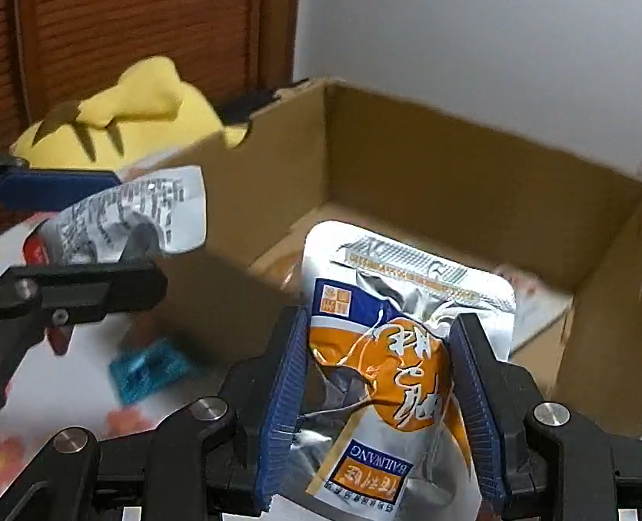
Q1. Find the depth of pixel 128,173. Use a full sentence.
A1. Measured from the camera, pixel 128,173 is 50.6 cm away.

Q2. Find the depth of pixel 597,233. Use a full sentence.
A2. Measured from the camera, pixel 597,233 is 34.2 cm away.

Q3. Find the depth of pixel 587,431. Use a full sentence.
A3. Measured from the camera, pixel 587,431 is 7.1 cm away.

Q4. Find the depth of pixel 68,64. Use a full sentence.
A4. Measured from the camera, pixel 68,64 is 80.3 cm away.

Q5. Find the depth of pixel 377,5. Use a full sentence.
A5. Measured from the camera, pixel 377,5 is 197.1 cm away.

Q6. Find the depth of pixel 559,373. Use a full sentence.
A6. Measured from the camera, pixel 559,373 is 31.4 cm away.

